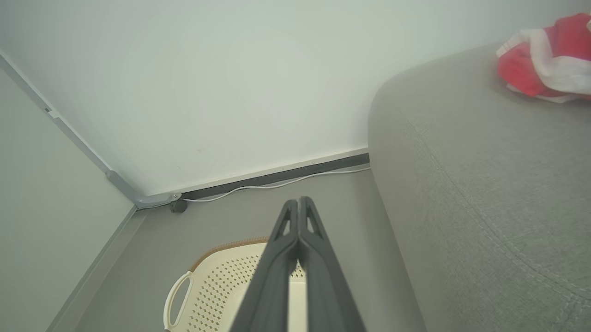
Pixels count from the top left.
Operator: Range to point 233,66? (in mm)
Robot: Approximately 635 millimetres.
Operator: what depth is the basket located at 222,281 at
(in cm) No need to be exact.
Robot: Approximately 56 centimetres.
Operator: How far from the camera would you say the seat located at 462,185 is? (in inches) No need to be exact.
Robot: Approximately 9 inches.
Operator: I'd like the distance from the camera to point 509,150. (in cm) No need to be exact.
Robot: Approximately 23 centimetres.
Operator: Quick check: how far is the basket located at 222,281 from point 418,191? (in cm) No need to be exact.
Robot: Approximately 49 centimetres.
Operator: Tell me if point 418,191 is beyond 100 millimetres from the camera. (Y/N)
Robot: Y.
